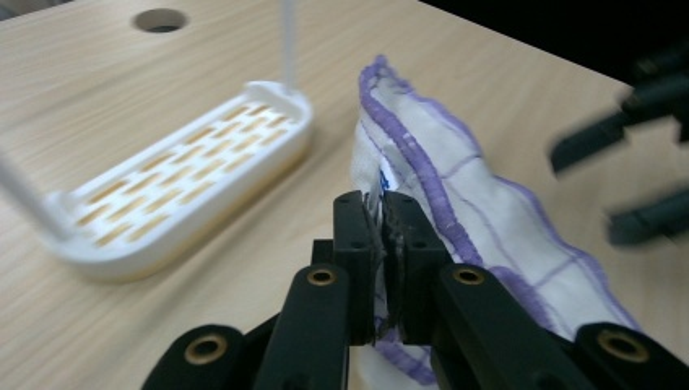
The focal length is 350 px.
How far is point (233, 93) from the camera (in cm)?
28.0
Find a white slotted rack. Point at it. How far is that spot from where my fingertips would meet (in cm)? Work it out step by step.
Where the fingertips would meet: at (374, 218), depth ≈ 11.4 cm
White slotted rack: at (186, 173), depth ≈ 21.0 cm
Ahead = object depth - fingertip depth = 21.0 - 11.4 = 9.6 cm
Right of the fingertips ≈ -10.4 cm
Down from the fingertips ≈ -2.1 cm
Straight-line distance = √(ahead² + right² + down²) = √(9.6² + (-10.4)² + (-2.1)²) = 14.3 cm
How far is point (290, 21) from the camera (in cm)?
20.6
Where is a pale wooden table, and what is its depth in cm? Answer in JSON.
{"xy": [104, 83], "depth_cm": 26.9}
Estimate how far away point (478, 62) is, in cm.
35.8
